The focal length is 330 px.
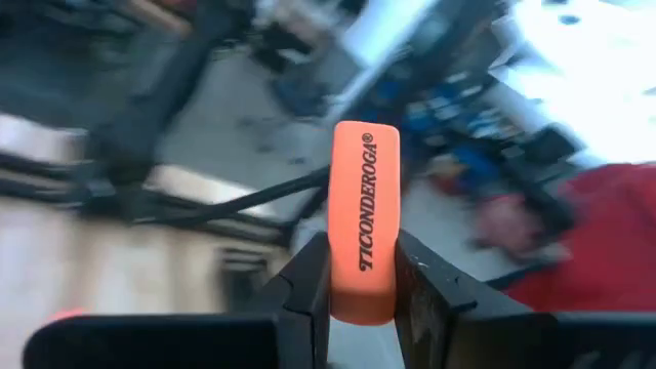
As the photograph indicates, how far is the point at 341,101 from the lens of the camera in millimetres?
3137

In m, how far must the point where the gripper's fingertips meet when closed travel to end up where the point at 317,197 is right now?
0.603

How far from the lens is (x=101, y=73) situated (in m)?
2.066

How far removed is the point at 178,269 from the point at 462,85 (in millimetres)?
3919

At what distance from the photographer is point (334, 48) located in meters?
3.273

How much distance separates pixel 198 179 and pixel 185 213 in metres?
0.156

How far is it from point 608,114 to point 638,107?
9.59 inches

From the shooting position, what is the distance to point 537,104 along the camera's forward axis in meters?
3.733

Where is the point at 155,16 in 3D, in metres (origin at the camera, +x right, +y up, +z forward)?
(-0.755, 0.738, 1.419)

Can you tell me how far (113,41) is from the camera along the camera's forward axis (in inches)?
94.96

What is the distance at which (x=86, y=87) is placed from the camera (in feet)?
6.152

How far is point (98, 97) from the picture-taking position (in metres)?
1.885

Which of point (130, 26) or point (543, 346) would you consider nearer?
point (543, 346)

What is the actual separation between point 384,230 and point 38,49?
2531 mm

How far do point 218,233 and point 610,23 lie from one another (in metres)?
4.491

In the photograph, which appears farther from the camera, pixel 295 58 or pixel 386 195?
pixel 295 58

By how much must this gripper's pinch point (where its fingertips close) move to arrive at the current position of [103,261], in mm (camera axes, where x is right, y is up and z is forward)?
(-343, -89, 372)

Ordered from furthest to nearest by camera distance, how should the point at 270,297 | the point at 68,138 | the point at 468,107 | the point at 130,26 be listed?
the point at 468,107
the point at 130,26
the point at 68,138
the point at 270,297

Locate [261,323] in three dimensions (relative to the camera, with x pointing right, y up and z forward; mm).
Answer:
(-7, -14, 34)

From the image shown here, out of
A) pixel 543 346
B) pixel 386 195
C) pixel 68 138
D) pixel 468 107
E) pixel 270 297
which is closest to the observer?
pixel 543 346

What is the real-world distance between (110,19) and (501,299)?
10.909 feet

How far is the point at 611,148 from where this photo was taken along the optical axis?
140.18 inches

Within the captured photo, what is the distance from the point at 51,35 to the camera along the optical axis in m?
2.017

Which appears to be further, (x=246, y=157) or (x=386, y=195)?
(x=246, y=157)

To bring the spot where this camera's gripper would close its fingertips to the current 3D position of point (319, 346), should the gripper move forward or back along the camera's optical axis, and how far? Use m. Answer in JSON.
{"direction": "back", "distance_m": 0.036}

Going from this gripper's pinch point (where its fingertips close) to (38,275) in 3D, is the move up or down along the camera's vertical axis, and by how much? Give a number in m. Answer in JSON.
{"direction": "down", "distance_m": 0.092}

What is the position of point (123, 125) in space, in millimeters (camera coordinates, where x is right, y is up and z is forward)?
(-306, 93, 488)
